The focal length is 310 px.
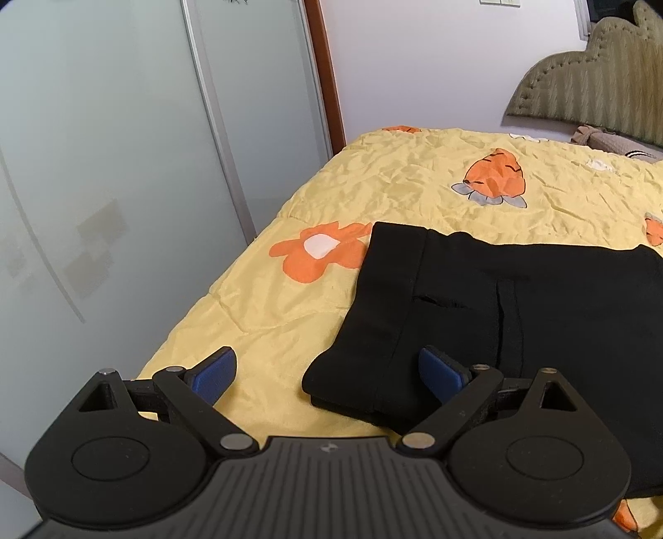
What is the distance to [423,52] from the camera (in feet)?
3.210

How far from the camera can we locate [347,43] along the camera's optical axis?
1.069m

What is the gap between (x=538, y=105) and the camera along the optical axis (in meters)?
0.878

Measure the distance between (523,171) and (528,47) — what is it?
0.983m

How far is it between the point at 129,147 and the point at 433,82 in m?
1.146

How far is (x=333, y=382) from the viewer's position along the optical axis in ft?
0.517

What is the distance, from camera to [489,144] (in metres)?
0.490

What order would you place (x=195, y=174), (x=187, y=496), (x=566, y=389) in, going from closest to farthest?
(x=187, y=496), (x=566, y=389), (x=195, y=174)

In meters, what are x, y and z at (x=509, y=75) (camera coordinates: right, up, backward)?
(0.720, 0.804, -0.887)

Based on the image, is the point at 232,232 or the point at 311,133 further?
the point at 311,133

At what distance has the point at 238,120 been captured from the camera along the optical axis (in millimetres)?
721

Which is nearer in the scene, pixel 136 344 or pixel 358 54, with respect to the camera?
pixel 136 344

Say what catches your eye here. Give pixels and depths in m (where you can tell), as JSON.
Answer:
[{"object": "frosted glass wardrobe doors", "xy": [104, 166]}, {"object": "black fabric pants", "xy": [518, 315], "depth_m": 0.169}]

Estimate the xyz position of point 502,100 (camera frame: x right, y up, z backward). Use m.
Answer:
(0.700, 0.715, -0.967)

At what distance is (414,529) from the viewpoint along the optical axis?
0.037 m

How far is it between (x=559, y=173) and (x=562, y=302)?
0.328m

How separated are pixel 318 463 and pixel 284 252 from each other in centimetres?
24.2

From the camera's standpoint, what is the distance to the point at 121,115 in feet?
1.308
